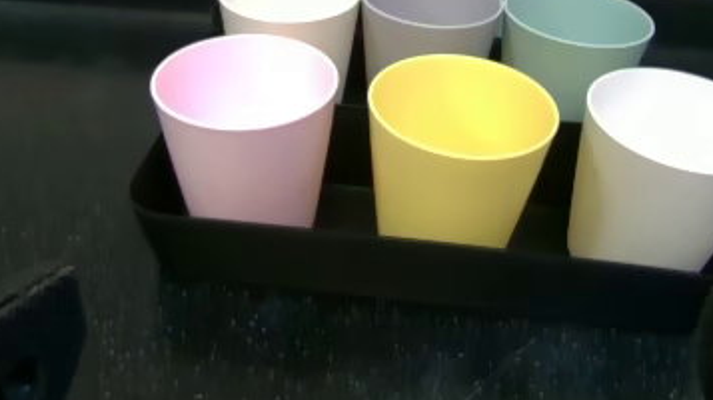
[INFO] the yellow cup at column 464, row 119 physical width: 7 cm
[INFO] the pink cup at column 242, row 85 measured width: 7 cm
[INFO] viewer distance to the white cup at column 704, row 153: 28 cm
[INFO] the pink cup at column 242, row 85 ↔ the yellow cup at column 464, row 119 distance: 10 cm
